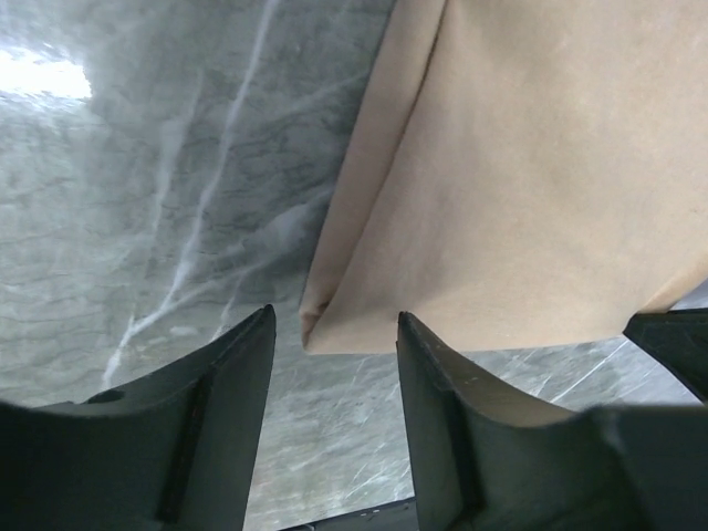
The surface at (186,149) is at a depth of 115 mm.
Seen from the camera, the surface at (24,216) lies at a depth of 112 mm.
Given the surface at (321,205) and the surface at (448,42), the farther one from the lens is the surface at (321,205).
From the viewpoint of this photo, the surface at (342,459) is 265 mm away.
